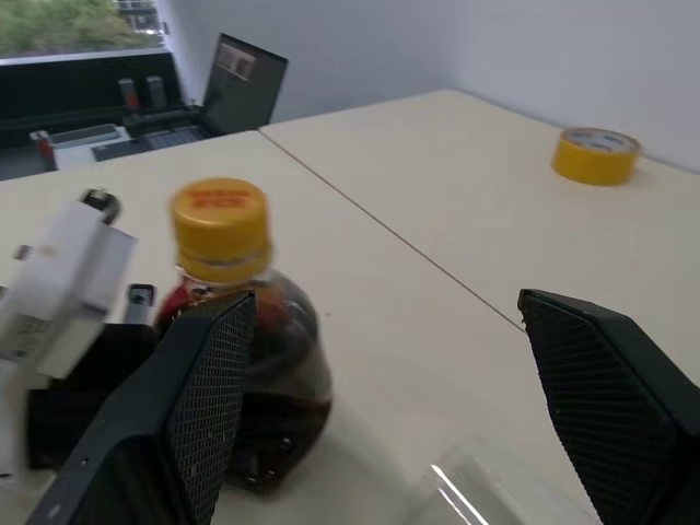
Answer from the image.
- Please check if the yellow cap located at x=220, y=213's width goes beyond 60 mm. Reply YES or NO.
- NO.
